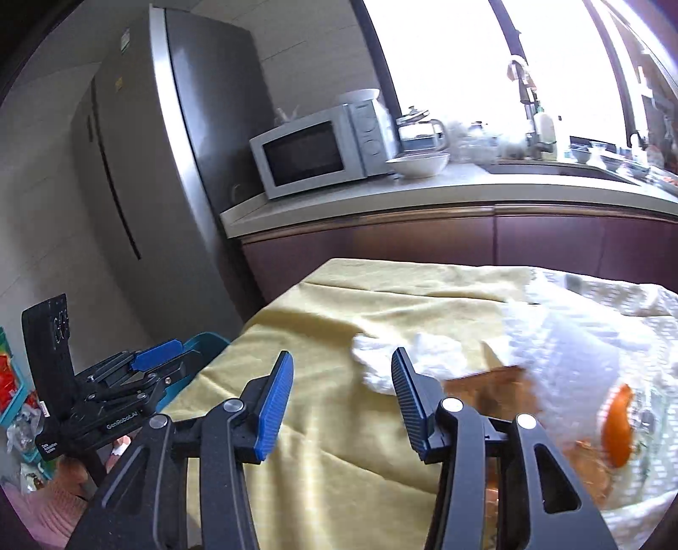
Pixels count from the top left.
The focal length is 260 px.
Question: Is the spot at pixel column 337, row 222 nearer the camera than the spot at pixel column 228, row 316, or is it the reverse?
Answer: The spot at pixel column 337, row 222.

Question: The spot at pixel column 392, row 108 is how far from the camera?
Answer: 932mm.

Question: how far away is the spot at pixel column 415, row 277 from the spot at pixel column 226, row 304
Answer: 663mm.

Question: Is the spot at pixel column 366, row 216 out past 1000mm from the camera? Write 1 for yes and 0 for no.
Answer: 0

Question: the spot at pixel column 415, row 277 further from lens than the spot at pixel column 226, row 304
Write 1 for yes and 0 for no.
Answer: 0

